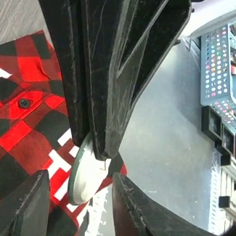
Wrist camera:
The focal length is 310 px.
Comparing the point at 123,201 with the small white round brooch at pixel 87,171, the nearer to the camera is the point at 123,201.
Comparing the point at 230,103 with the point at 23,50, the nearer to the camera is the point at 23,50.
Comparing the point at 165,29 with the point at 47,101, the nearer to the camera is the point at 165,29.
